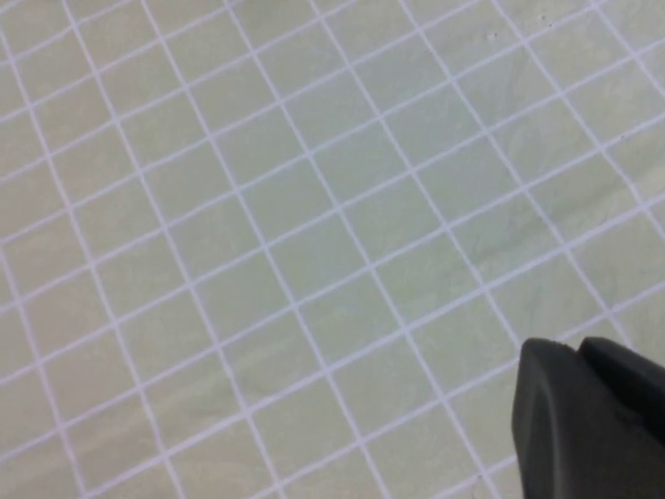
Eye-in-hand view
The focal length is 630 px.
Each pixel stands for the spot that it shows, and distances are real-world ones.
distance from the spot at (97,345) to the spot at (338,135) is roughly 18.7 cm
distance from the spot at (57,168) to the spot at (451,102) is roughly 25.1 cm
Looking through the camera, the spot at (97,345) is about 36.8 cm away.
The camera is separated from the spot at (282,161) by 37.7 cm.
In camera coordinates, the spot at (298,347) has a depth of 34.3 cm.
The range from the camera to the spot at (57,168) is 40.7 cm.
